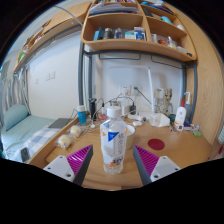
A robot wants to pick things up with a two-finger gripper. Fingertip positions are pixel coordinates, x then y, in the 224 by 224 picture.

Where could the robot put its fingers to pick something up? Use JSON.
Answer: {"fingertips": [[131, 124], [143, 123]]}

